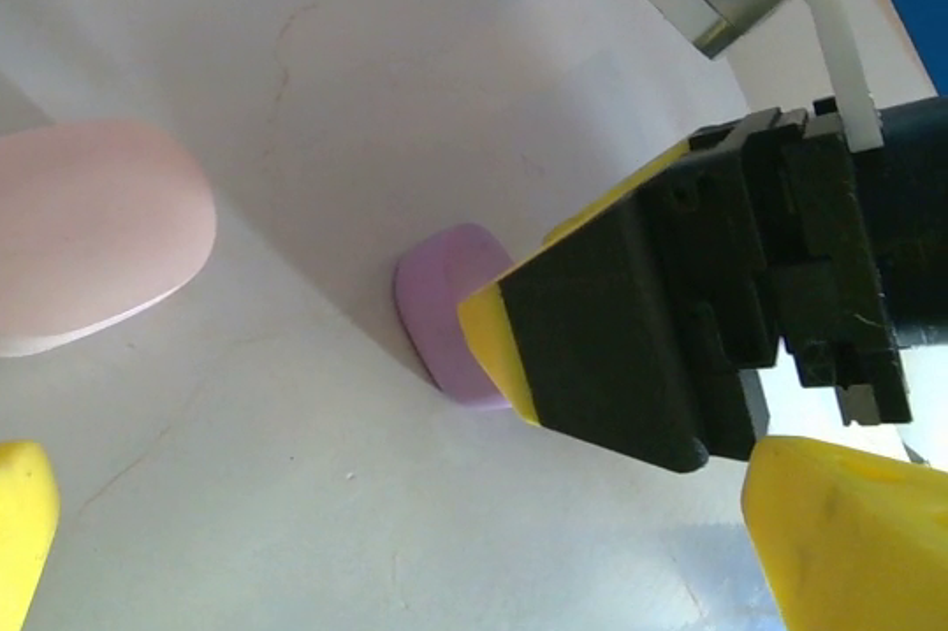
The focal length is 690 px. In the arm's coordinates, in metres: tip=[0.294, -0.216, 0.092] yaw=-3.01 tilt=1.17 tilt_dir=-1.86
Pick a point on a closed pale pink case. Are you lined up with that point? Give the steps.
Closed pale pink case: pixel (60, 238)
Going straight down, the gripper lands at: (138, 530)
Offset right in the image ≈ -0.037 m
Offset up in the image ≈ 0.044 m
Image right, in the arm's axes = (cos(yaw), sin(yaw)) = (cos(-3.01), sin(-3.01)) = (-0.991, -0.131)
Image up, in the arm's axes = (-sin(yaw), cos(yaw)) = (0.131, -0.991)
Move = offset right * image right + offset up * image up = -0.037 * (-0.991, -0.131) + 0.044 * (0.131, -0.991) = (0.042, -0.039) m
Goal = tip + move = (0.294, -0.216) + (0.042, -0.039) = (0.336, -0.255) m
Distance to move = sqrt(0.042^2 + (-0.039)^2) = 0.057 m
Lined up (within 0.02 m)? 0.057 >= 0.02, so no
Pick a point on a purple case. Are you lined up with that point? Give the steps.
Purple case: pixel (442, 306)
Going straight down, the gripper lands at: (138, 530)
Offset right in the image ≈ 0.074 m
Offset up in the image ≈ 0.066 m
Image right, in the arm's axes = (cos(yaw), sin(yaw)) = (cos(-3.01), sin(-3.01)) = (-0.991, -0.131)
Image up, in the arm's axes = (-sin(yaw), cos(yaw)) = (0.131, -0.991)
Move = offset right * image right + offset up * image up = 0.074 * (-0.991, -0.131) + 0.066 * (0.131, -0.991) = (-0.065, -0.075) m
Goal = tip + move = (0.294, -0.216) + (-0.065, -0.075) = (0.229, -0.291) m
Distance to move = sqrt((-0.065)^2 + (-0.075)^2) = 0.099 m
Lined up (within 0.02 m)? 0.099 >= 0.02, so no
